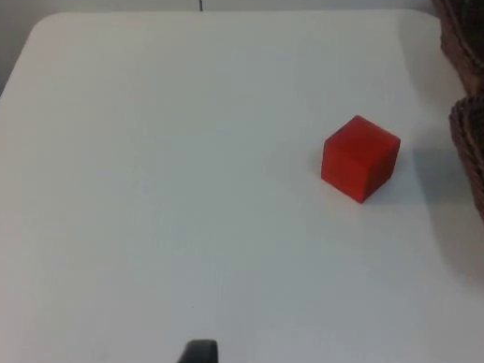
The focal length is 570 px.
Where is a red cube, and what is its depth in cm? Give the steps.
Location: (359, 158)
Edges: (338, 190), (378, 126)
Size in pixels = sqrt((378 - 338)**2 + (190 - 126)**2) = 75 px
Actual size ~ 6.8 cm
Depth = focal length * actual size / size in pixels = 570 * 6.8 / 75 = 51.7 cm
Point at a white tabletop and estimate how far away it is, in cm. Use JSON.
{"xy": [167, 173], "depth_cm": 57.2}
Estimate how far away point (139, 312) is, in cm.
47.6
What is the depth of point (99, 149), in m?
0.597
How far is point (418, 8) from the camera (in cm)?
72.7
